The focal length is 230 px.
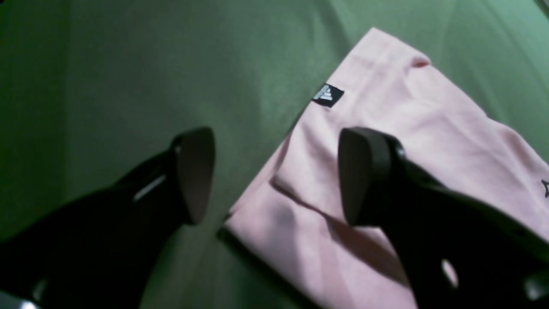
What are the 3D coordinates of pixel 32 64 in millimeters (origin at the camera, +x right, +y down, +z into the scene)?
(-155, -58, 143)

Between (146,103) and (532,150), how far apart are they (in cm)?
32.4

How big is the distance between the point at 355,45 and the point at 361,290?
193 mm

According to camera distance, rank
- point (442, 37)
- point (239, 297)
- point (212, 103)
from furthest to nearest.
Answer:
point (442, 37) > point (212, 103) > point (239, 297)

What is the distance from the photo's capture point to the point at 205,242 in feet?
0.446

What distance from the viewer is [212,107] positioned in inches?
6.32

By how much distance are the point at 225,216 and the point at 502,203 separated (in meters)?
0.217

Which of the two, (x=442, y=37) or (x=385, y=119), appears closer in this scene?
(x=385, y=119)

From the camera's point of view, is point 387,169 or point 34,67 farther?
point 34,67

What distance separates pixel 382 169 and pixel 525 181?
0.695ft

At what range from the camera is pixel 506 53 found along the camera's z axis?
259 millimetres

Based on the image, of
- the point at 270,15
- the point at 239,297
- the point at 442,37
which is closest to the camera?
the point at 239,297

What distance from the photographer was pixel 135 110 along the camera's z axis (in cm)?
14.9

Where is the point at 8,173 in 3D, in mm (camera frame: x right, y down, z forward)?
(-148, 9, 124)

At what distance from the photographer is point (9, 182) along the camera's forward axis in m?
0.123

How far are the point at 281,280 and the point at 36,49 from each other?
8.34 inches

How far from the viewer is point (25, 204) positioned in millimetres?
122

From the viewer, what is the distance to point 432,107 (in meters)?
0.192

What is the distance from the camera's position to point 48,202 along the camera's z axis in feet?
0.408

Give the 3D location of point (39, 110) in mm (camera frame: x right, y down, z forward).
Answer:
(-142, -27, 136)

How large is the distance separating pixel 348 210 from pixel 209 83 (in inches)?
5.06

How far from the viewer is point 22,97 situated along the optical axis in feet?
0.447

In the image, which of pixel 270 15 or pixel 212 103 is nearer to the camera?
pixel 212 103
